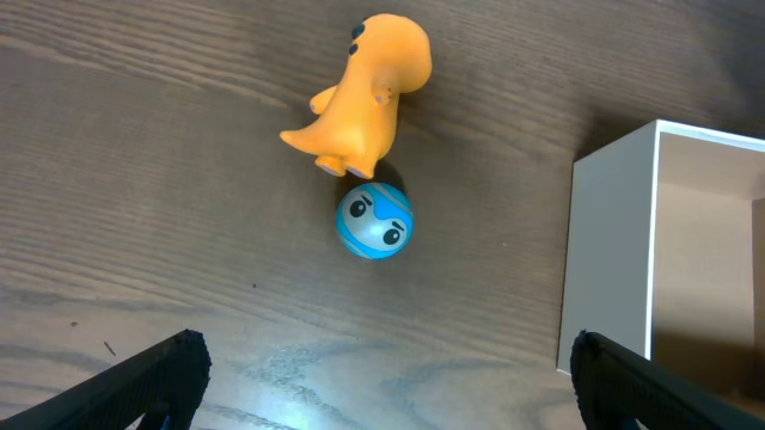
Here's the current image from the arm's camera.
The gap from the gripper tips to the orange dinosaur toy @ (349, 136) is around 21 centimeters.
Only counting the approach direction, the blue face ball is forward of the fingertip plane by 17 centimeters.
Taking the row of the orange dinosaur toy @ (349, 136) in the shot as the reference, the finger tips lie below it.
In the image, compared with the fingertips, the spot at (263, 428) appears lower.
